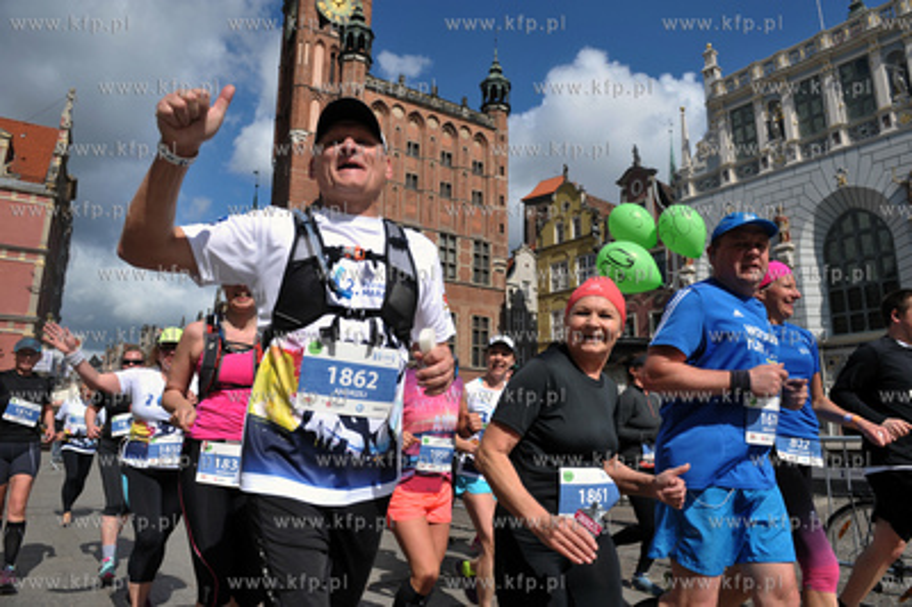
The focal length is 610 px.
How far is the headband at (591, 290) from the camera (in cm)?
187.0
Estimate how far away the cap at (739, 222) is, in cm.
217.0
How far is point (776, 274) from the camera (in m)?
2.275
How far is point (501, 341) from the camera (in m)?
3.840
